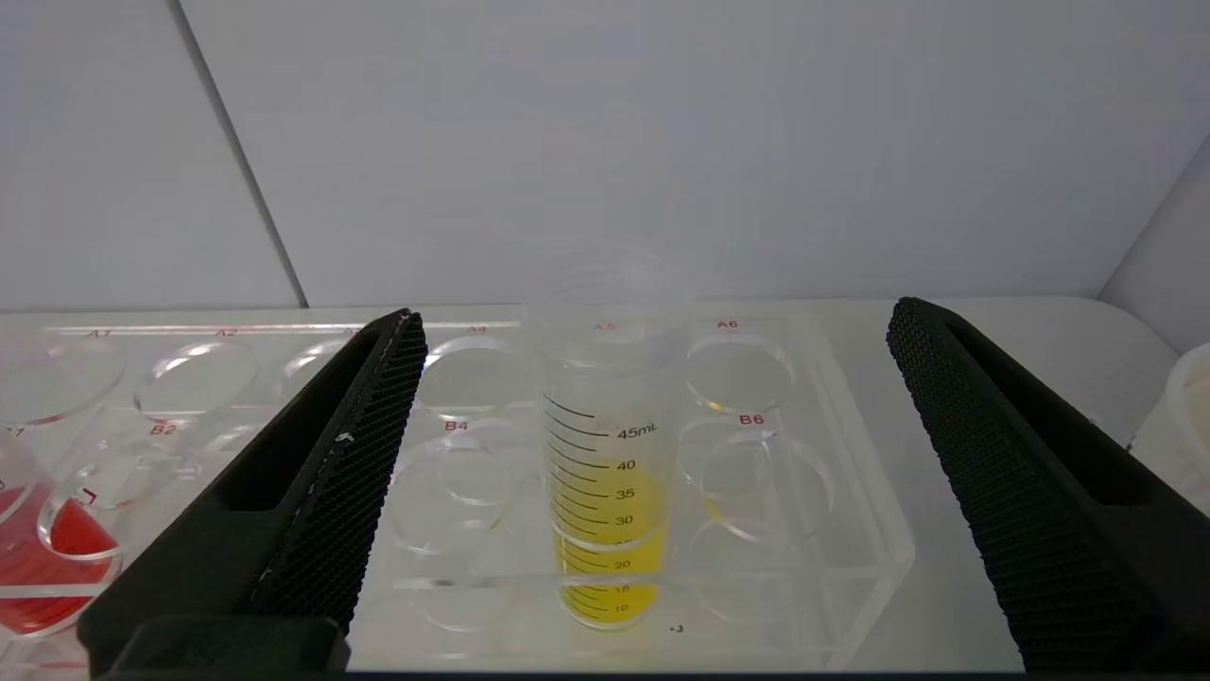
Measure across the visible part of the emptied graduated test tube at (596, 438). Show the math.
Actual size ≈ 2.6 cm
Endpoints: (540, 434), (675, 444)
Size in pixels = √((675 - 540)² + (444 - 434)²) = 135 px
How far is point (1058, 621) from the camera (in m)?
0.077
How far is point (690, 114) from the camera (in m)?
0.243
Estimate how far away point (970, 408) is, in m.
0.098
